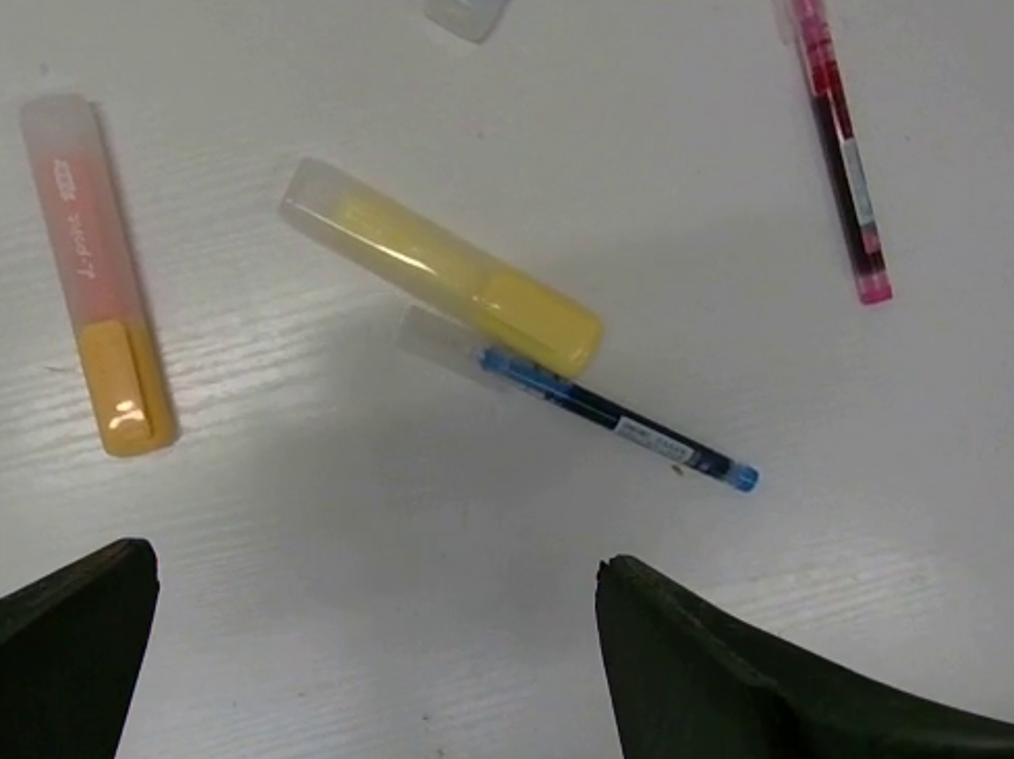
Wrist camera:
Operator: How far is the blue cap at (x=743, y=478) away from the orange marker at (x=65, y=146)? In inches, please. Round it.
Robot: 10in
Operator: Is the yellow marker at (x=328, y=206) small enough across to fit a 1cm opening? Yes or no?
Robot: no
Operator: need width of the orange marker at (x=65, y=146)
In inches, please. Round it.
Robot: 1in
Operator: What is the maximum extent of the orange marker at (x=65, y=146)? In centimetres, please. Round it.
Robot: 12cm
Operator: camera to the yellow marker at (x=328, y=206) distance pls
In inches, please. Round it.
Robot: 11in
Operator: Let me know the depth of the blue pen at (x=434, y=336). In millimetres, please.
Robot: 286mm
